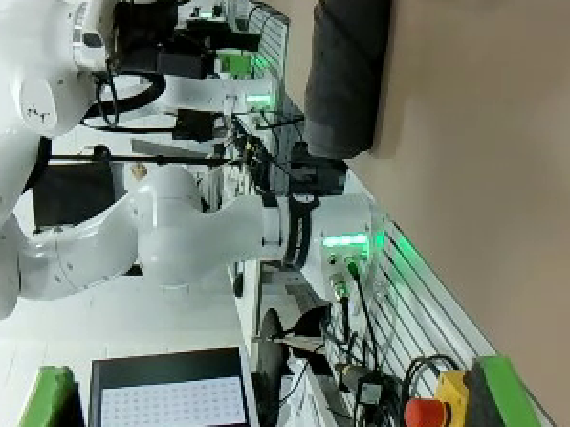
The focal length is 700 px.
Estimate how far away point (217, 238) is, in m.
1.109
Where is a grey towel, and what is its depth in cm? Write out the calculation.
Position in the image: (349, 85)
Endpoints: (311, 58), (385, 66)
Apparent size = sqrt((385 - 311)^2 + (66 - 58)^2) = 74 px
True size ≈ 8.1 cm
Depth = focal length * true size / apparent size = 700 * 8.1 / 74 = 76.6 cm
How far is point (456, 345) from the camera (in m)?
0.857
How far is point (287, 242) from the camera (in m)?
1.157
